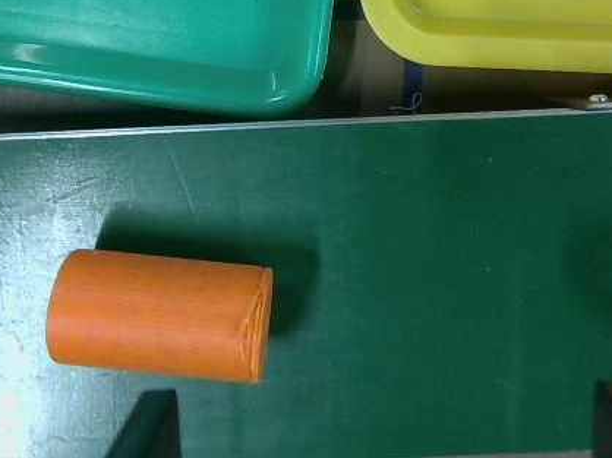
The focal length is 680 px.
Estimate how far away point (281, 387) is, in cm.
29.3
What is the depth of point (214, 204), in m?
0.282
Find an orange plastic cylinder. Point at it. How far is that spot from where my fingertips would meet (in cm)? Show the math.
Where the fingertips would meet: at (381, 400), depth ≈ 16.0 cm
Orange plastic cylinder: at (125, 309), depth ≈ 25.7 cm
Forward = object depth − fingertip depth = 25.7 − 16.0 = 9.7 cm
Right of the fingertips ≈ -8.9 cm
Down from the fingertips ≈ 0.1 cm
Straight-line distance = √(forward² + right² + down²) = √(9.7² + (-8.9)² + 0.1²) = 13.2 cm
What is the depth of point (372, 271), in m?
0.285
